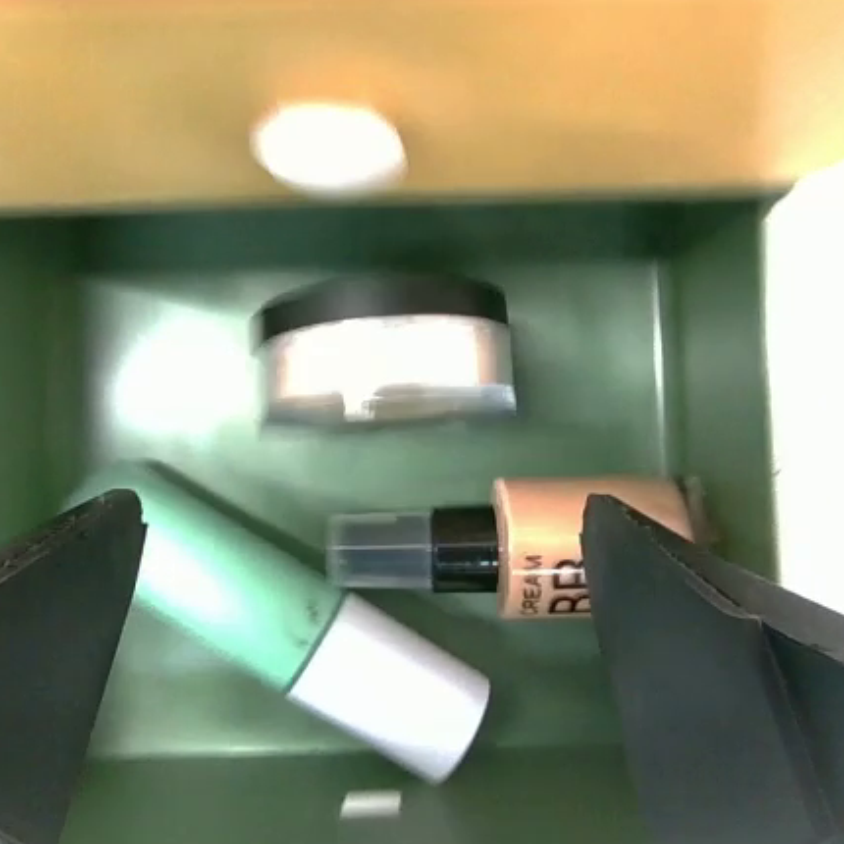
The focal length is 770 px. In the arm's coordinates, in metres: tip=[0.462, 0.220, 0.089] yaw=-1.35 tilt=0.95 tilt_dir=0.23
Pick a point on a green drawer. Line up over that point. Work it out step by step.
Green drawer: pixel (106, 320)
Spot straight below the gripper: (373, 498)
Error right in the image ≈ -0.078 m
Error up in the image ≈ 0.050 m
Image right, in the arm's axes = (cos(yaw), sin(yaw)) = (cos(-1.35), sin(-1.35)) = (0.219, -0.976)
Image up, in the arm's axes = (-sin(yaw), cos(yaw)) = (0.976, 0.219)
Move = error right × image right + error up × image up = -0.078 × (0.219, -0.976) + 0.050 × (0.976, 0.219) = (0.032, 0.087) m
Goal = tip + move = (0.462, 0.220) + (0.032, 0.087) = (0.494, 0.307) m
Distance to move = √(0.032² + 0.087²) = 0.093 m
Lined up already (within 0.02 m)? 0.093 ≥ 0.02, so no
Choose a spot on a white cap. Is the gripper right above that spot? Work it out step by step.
White cap: pixel (377, 682)
Spot straight below the gripper: (373, 498)
Error right in the image ≈ 0.002 m
Error up in the image ≈ -0.045 m
Image right, in the arm's axes = (cos(yaw), sin(yaw)) = (cos(-1.35), sin(-1.35)) = (0.219, -0.976)
Image up, in the arm's axes = (-sin(yaw), cos(yaw)) = (0.976, 0.219)
Move = error right × image right + error up × image up = 0.002 × (0.219, -0.976) + (-0.045) × (0.976, 0.219) = (-0.043, -0.012) m
Goal = tip + move = (0.462, 0.220) + (-0.043, -0.012) = (0.419, 0.208) m
Distance to move = √((-0.043)² + (-0.012)²) = 0.045 m
Lined up (within 0.02 m)? 0.045 ≥ 0.02, so no
